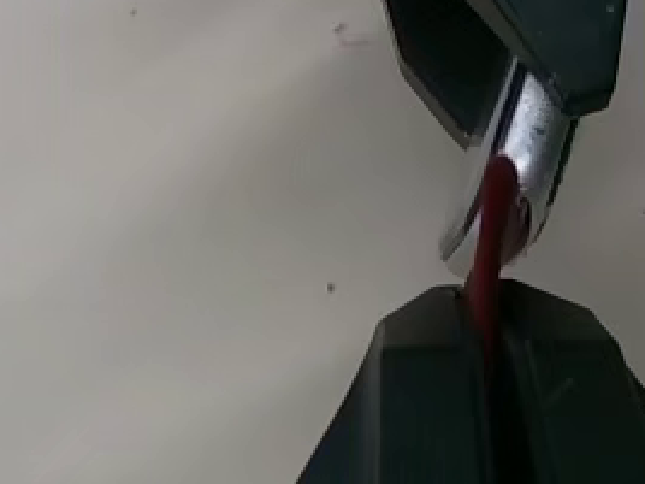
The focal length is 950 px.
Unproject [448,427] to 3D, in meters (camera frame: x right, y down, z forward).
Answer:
(0.009, 0.013, 0.068)

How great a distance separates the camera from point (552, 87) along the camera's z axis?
9.2cm

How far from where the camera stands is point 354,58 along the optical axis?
23.4cm

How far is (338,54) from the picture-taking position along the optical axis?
238mm

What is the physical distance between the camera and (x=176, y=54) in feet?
0.88

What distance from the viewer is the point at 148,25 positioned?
0.28 m

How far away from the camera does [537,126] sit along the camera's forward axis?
97 mm

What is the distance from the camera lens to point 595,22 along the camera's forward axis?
9.3 centimetres

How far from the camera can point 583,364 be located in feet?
0.24

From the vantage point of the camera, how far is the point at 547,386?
7.2cm
